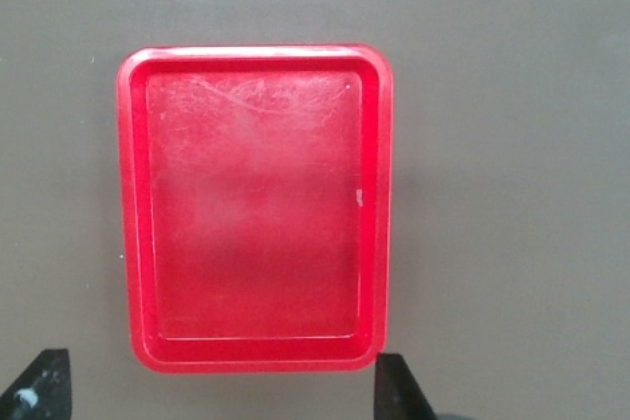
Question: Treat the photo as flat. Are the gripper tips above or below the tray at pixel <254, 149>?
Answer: Below.

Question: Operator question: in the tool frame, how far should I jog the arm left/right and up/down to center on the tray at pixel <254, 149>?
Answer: Right 0.006 meters / up 0.042 meters.

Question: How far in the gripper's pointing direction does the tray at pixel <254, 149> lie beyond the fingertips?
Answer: 0.380 meters.

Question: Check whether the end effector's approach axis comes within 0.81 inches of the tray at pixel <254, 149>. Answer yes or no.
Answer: No.

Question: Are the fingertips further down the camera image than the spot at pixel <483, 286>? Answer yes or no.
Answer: Yes.

